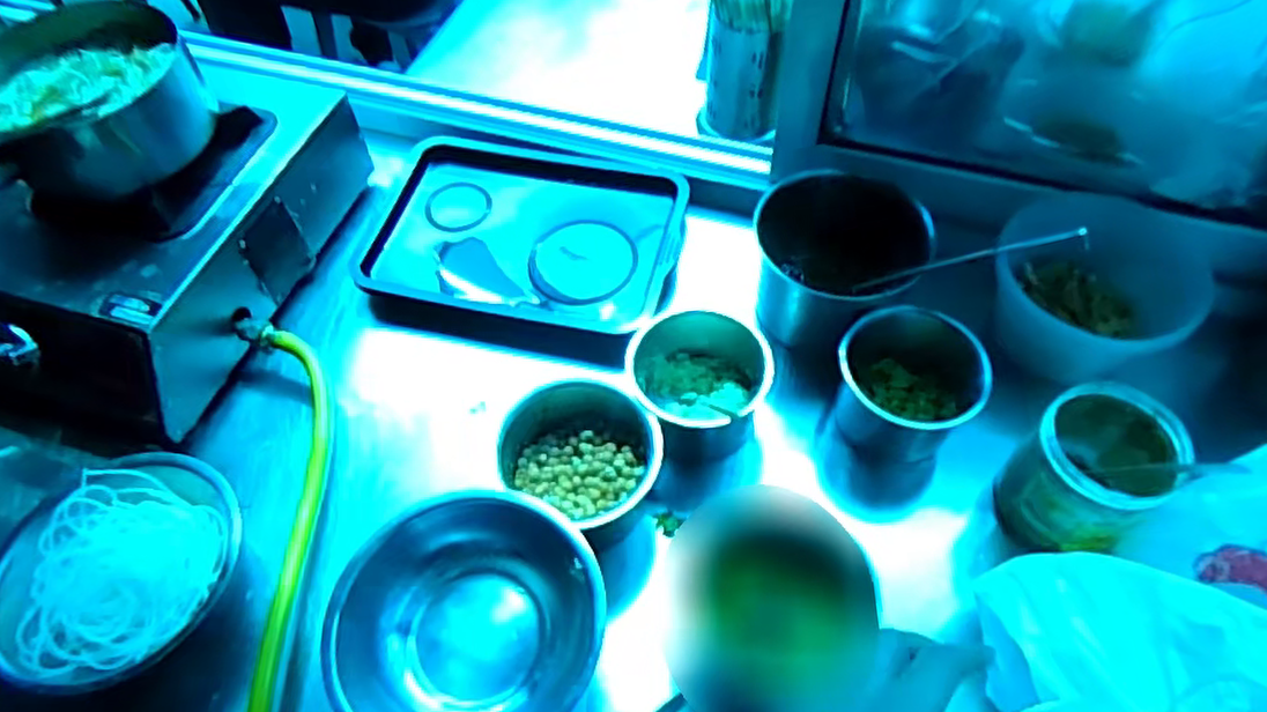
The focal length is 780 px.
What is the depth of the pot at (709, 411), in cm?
69.8
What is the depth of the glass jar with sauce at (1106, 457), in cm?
61.7
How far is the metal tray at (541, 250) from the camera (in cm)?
84.0
